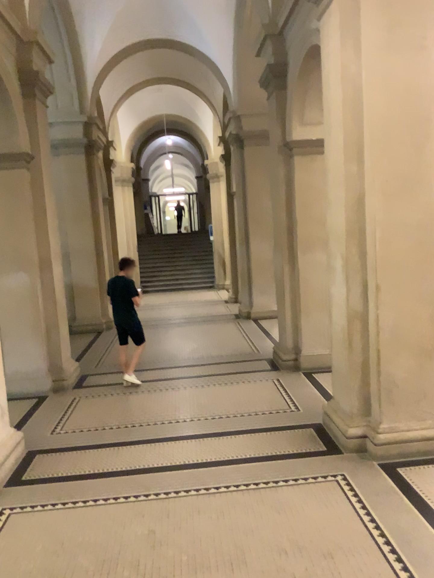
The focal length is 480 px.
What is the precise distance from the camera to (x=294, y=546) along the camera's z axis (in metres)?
3.05

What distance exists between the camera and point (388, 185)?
3.99 meters

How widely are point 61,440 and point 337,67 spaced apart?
172 inches

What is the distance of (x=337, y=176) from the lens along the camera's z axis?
14.1ft

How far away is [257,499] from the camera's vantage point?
143 inches

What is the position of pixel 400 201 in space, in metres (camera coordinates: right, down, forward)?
(1.51, -0.72, 3.97)

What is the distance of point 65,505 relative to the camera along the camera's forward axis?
3.70 m

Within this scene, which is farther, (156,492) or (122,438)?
(122,438)

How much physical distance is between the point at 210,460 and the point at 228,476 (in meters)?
0.33

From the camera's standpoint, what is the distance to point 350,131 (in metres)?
4.08

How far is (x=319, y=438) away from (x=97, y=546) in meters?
2.25

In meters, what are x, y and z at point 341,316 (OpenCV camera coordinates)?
(1.14, 0.27, 4.42)

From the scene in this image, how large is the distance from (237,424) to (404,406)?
1.66 metres

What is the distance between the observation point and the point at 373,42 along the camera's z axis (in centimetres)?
384

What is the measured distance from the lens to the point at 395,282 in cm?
406

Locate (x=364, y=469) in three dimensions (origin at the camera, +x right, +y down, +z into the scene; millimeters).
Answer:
(1207, 1508, 3957)

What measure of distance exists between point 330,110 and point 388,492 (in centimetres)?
318

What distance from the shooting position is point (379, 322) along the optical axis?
4.21 metres

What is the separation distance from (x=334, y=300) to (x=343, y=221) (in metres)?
0.77
